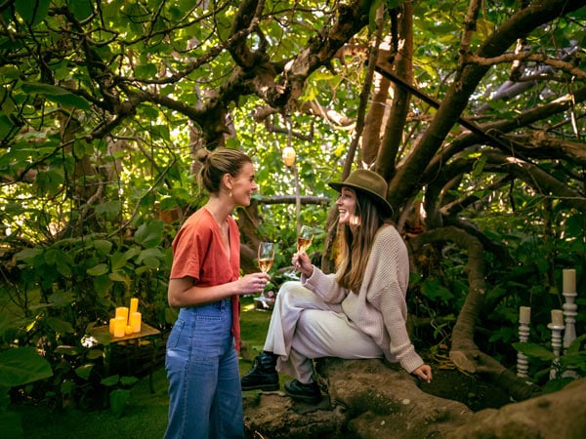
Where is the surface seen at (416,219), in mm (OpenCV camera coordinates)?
(1164, -5, 4652)

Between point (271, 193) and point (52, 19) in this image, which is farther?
point (271, 193)

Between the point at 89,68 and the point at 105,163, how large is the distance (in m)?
2.73

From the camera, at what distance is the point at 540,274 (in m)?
4.24

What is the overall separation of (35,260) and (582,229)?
368 centimetres

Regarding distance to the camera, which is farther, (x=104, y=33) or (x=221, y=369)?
(x=104, y=33)

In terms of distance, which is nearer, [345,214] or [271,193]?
[345,214]

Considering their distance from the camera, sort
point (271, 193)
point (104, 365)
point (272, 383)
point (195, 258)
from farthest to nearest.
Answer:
point (271, 193) → point (104, 365) → point (272, 383) → point (195, 258)

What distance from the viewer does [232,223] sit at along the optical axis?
8.26 ft

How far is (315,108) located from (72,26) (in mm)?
3795

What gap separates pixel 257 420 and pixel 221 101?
2.20m

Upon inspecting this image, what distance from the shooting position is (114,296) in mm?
3963

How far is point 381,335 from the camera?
8.88 feet

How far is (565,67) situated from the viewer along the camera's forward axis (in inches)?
93.8

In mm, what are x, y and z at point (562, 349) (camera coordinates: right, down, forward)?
(1888, 915, 3465)

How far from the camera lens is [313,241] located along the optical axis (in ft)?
18.8

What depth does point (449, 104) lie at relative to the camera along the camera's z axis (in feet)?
10.8

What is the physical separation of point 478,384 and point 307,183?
4355 millimetres

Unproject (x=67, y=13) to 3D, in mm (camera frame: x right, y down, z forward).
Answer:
(-926, -850, 2031)

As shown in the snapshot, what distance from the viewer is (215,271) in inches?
87.9

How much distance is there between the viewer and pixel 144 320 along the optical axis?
4449 millimetres

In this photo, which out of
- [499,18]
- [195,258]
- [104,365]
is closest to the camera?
[195,258]

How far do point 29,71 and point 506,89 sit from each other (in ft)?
17.2
